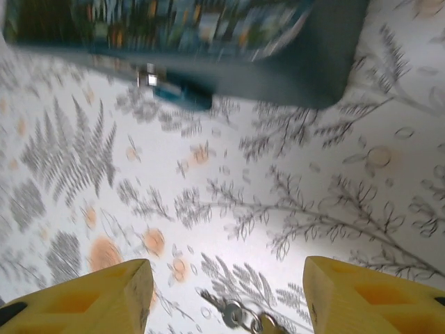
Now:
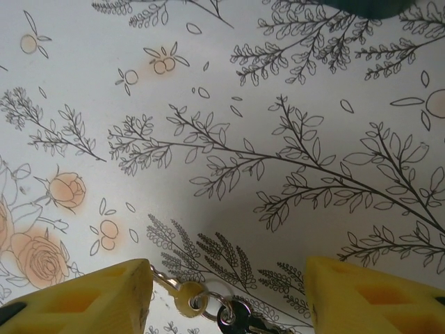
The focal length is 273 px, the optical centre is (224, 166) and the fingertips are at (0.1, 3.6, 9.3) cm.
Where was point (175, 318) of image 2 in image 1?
[224, 330]
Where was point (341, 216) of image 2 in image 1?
[325, 245]
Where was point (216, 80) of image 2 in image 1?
[232, 161]
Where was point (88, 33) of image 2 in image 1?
[160, 144]
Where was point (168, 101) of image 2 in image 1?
[206, 177]
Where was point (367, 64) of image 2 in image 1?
[322, 138]
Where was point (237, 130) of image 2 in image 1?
[248, 191]
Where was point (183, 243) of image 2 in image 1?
[224, 272]
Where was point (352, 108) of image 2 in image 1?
[318, 168]
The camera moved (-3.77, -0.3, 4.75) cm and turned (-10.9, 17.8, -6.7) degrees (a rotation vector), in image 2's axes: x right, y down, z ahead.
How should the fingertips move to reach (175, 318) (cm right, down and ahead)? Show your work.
Match in image 1: (224, 330)
Lens distortion: small
With the camera's turn undone = (224, 330) rotated by (10.9, -17.8, 6.7) degrees = (124, 267)
Parallax in x = 124 − 175 = -51 px
Pixels from centre = 124 − 224 = -100 px
Depth = (focal length × move right − pixels from centre × move ahead) ÷ parallax = (273 × (-3.77) − (-100) × 4.75) ÷ (-51) = (-1029.21 − (-475)) ÷ (-51) = -554.21 ÷ (-51) = 10.9 cm
Right of the camera = (x − centre x) × depth ÷ focal length = (175 − 224) × 10.9 ÷ 273 = -2.0 cm
Down from the camera = (y − centre y) × depth ÷ focal length = (318 − 166) × 10.9 ÷ 273 = 6.1 cm
From the fingertips = (right, down, depth) − fingertips = (-2.0, 6.1, 10.9) − (0.1, 3.6, 9.3) = (-2.1, 2.5, 1.6) cm
Between the fingers? no
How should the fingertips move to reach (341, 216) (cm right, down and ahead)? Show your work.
Match in image 1: (325, 245)
Lens distortion: small
With the camera's turn undone = (325, 245) rotated by (10.9, -17.8, 6.7) degrees = (228, 193)
Parallax in x = 228 − 341 = -113 px
Pixels from centre = 228 − 224 = 4 px
Depth = (focal length × move right − pixels from centre × move ahead) ÷ parallax = (273 × (-3.77) − 4 × 4.75) ÷ (-113) = (-1029.21 − 19) ÷ (-113) = -1048.21 ÷ (-113) = 9.3 cm
Right of the camera = (x − centre x) × depth ÷ focal length = (341 − 224) × 9.3 ÷ 273 = 4.0 cm
Down from the camera = (y − centre y) × depth ÷ focal length = (216 − 166) × 9.3 ÷ 273 = 1.7 cm
From the fingertips = (right, down, depth) − fingertips = (4.0, 1.7, 9.3) − (0.1, 3.6, 9.3) = (3.9, -1.9, 0.0) cm
Between the fingers? maybe
